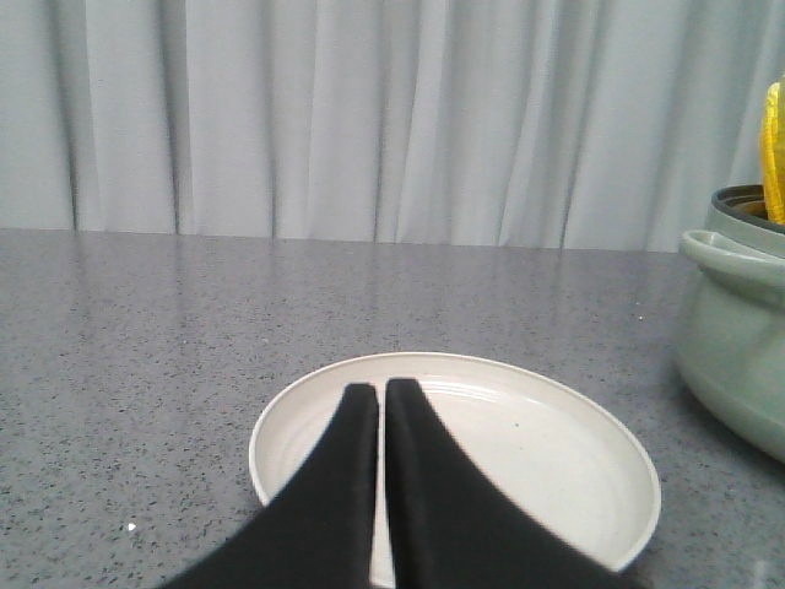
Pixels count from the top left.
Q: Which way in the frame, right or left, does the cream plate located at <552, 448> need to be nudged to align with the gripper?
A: left
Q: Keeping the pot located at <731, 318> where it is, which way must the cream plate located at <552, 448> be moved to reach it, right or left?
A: right
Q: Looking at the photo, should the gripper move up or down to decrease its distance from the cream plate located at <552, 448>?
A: down
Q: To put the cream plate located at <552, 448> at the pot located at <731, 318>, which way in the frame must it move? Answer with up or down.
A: up
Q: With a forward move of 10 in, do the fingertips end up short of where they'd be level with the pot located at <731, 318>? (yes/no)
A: no
